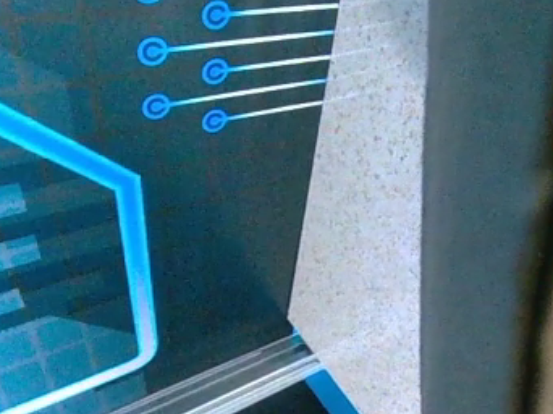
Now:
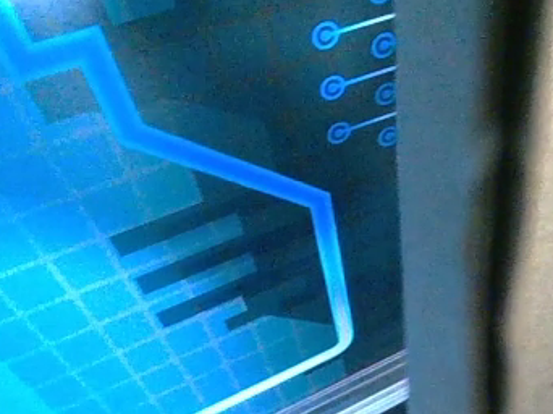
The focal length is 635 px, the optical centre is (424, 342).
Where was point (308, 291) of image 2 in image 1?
[105, 291]
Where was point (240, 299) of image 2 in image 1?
[15, 293]
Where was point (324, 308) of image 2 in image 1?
[124, 312]
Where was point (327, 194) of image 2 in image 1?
[137, 177]
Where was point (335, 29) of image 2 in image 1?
out of view
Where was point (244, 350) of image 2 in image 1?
[17, 357]
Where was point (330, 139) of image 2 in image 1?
[146, 113]
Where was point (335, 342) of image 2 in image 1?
[135, 354]
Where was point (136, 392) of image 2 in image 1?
out of view
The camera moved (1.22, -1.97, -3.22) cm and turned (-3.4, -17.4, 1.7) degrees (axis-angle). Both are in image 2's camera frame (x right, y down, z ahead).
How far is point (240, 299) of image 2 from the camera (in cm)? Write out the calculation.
Same point in image 1: (15, 293)
Lens distortion: small
With the camera's turn undone = (15, 293) rotated by (3.4, 17.4, -1.7) degrees = (246, 271)
Disparity in y = 271 - 299 = -28 px
Pixels from centre = 271 - 342 = -71 px
Depth = (focal length * move down - pixels from centre * move ahead) / disparity = (635 * (-1.97) - (-71) * (-3.22)) / (-28) = (-1250.95 - 228.62) / (-28) = -1479.57 / (-28) = 52.8 cm
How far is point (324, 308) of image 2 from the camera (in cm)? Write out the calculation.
Same point in image 1: (124, 312)
Lens distortion: small
With the camera's turn undone = (124, 312) rotated by (3.4, 17.4, -1.7) degrees = (334, 284)
Disparity in y = 284 - 308 = -24 px
Pixels from centre = 284 - 342 = -58 px
Depth = (focal length * move down - pixels from centre * move ahead) / disparity = (635 * (-1.97) - (-58) * (-3.22)) / (-24) = (-1250.95 - 186.76) / (-24) = -1437.71 / (-24) = 59.9 cm
